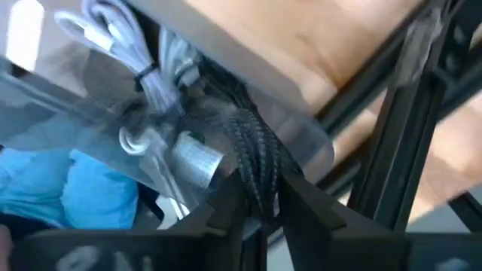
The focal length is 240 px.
Along the gripper's pointing direction, the white-grey coil at (147, 71) lies ahead of the fingertips by 7.7cm.
The white-grey coil at (147, 71) lies to the gripper's left.
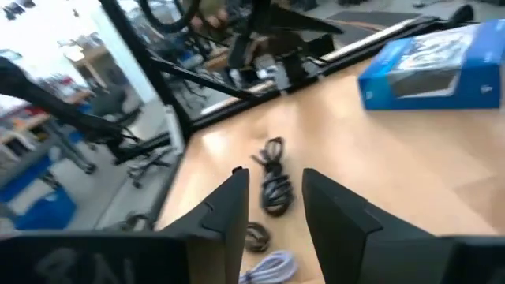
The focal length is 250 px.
Along the gripper's pointing direction, the game controller lies ahead of the fingertips by 28.7cm.
The game controller lies to the gripper's right.
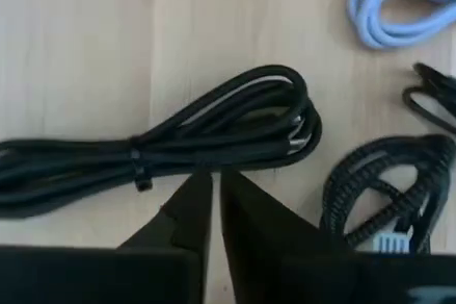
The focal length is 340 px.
Along the gripper's pointing direction, the black coil at (384, 195) lies ahead of the fingertips by 4.1cm.
The black coil at (384, 195) lies to the gripper's right.
